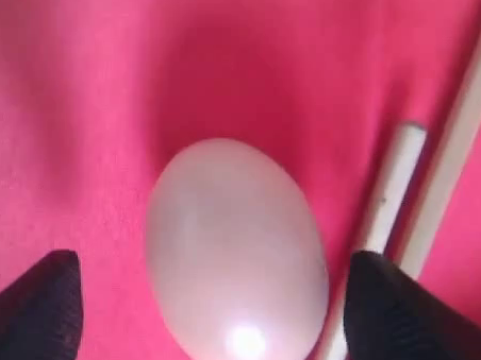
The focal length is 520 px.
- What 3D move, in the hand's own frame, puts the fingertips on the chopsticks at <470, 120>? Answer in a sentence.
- It needs 2.5 inches right, 1.3 inches up and 1.0 inches forward.
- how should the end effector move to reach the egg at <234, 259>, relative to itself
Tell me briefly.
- 0.1 inches right, 0.5 inches up and 0.2 inches back, gripper frame.
